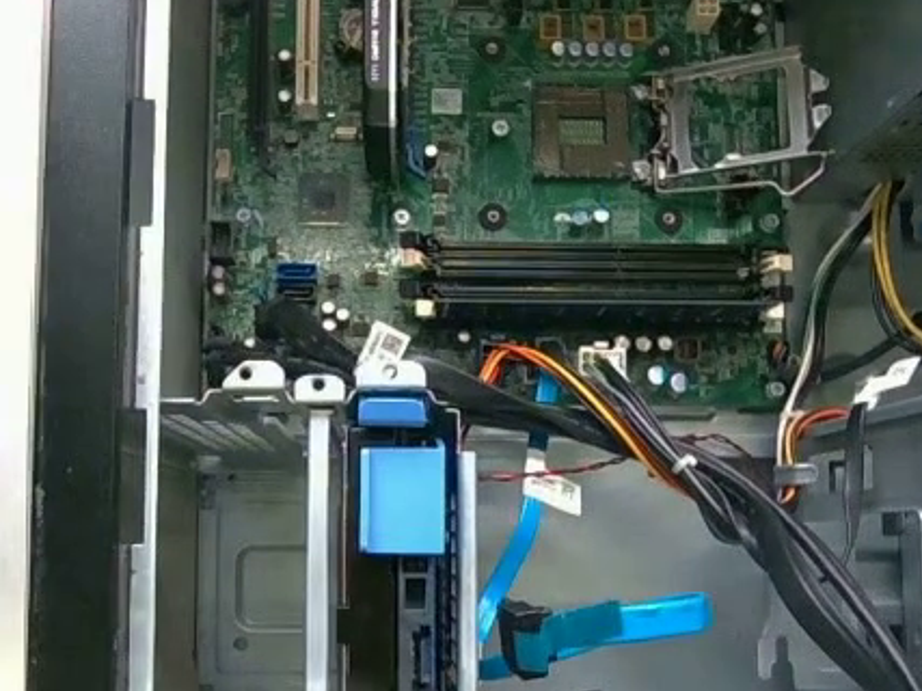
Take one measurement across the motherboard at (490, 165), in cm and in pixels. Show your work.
True size ≈ 23.1 cm
Edge pixels: (212, 158), (762, 172)
Apparent size = √((762 − 212)² + (172 − 158)²) = 550 px
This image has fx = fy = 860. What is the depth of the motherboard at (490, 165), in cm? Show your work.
Distance from the camera = focal length × true size / apparent size = 860 × 23.1 / 550 = 36.1 cm
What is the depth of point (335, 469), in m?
0.22
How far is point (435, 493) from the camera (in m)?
0.21
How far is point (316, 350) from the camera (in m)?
0.30
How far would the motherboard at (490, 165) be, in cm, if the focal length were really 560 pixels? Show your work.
Distance from the camera = focal length × true size / apparent size = 560 × 23.1 / 550 = 23.5 cm
